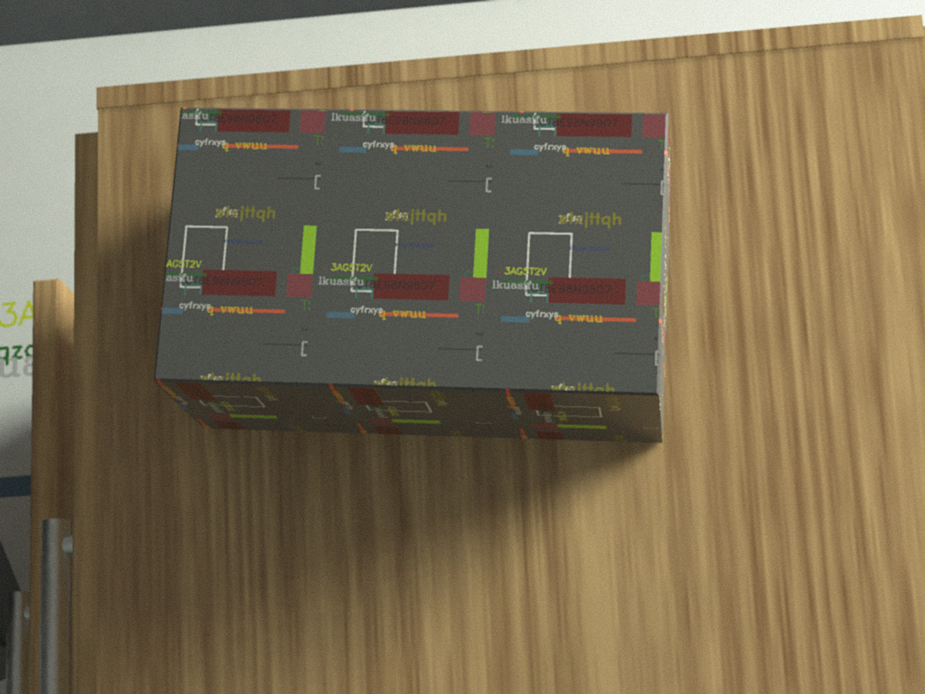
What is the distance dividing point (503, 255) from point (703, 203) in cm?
10.0

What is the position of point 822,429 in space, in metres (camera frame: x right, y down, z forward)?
(0.119, 0.027, 0.664)

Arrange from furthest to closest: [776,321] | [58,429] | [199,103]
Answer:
1. [58,429]
2. [199,103]
3. [776,321]

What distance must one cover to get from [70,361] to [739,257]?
35.5cm

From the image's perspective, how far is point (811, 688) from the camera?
2.107 feet

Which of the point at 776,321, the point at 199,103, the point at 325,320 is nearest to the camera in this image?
the point at 325,320

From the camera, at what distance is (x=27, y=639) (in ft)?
3.061

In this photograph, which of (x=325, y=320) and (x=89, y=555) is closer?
(x=325, y=320)

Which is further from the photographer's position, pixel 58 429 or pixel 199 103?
pixel 58 429

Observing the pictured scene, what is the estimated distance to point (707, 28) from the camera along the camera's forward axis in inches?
42.21

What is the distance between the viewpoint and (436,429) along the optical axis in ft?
2.190

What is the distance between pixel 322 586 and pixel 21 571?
41.2 centimetres

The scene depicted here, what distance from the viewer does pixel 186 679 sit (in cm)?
66.5

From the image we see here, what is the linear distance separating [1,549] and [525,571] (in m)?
0.454

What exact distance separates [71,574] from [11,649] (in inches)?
2.80

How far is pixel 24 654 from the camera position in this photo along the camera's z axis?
0.930 m

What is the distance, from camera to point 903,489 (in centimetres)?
65.5

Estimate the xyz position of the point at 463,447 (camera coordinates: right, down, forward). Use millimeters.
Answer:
(0, 34, 675)

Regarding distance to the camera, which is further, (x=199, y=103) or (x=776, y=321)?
(x=199, y=103)

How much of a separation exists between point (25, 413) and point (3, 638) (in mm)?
140

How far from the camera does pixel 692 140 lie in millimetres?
695

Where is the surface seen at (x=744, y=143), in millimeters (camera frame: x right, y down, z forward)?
(97, -70, 692)

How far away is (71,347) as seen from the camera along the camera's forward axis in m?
0.910
